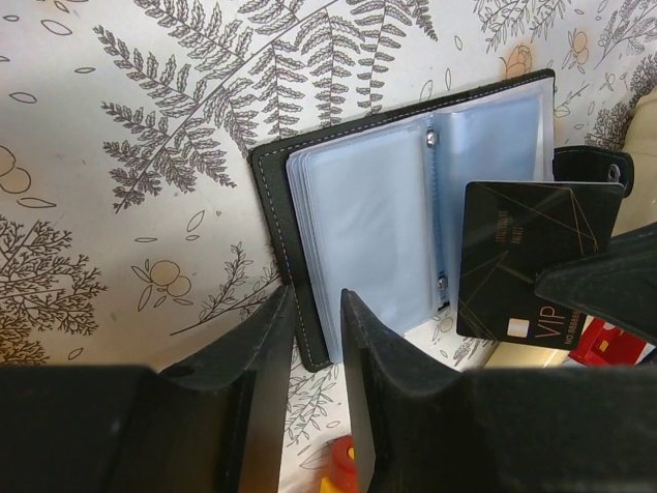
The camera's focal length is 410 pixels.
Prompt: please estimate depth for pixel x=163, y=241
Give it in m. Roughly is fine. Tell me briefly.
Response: 0.14 m.

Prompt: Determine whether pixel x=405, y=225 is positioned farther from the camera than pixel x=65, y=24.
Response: yes

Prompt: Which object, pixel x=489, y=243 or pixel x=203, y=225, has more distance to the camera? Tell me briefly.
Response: Pixel x=489, y=243.

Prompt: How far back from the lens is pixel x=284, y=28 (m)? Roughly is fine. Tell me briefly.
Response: Roughly 0.14 m from the viewpoint.

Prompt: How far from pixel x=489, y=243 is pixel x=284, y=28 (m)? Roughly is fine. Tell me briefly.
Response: It comes to 0.12 m.

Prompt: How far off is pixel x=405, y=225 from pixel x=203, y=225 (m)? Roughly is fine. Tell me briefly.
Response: About 0.08 m, straight-line.

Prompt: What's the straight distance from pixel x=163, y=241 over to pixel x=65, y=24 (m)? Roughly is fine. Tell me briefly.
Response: Looks like 0.07 m.

